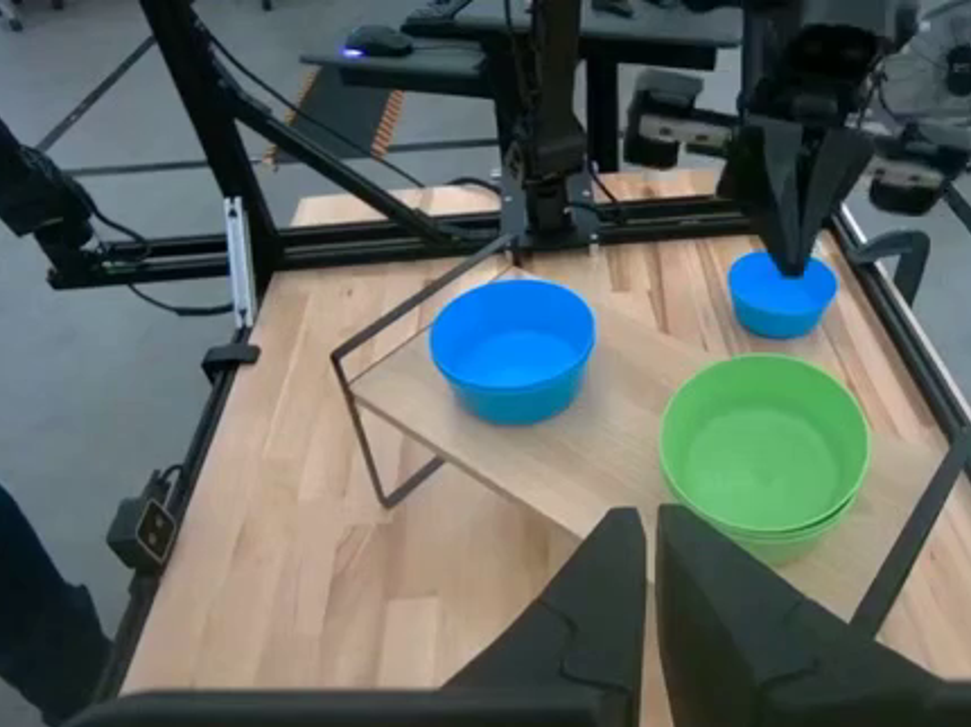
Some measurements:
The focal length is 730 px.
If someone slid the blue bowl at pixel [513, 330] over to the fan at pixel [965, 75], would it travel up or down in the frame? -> Up.
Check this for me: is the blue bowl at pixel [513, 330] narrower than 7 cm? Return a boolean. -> False
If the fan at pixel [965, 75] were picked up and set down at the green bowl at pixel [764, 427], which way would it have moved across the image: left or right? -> Left.
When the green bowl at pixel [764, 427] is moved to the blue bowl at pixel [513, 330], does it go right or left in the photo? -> Left.
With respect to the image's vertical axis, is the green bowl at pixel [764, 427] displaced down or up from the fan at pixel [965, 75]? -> Down.
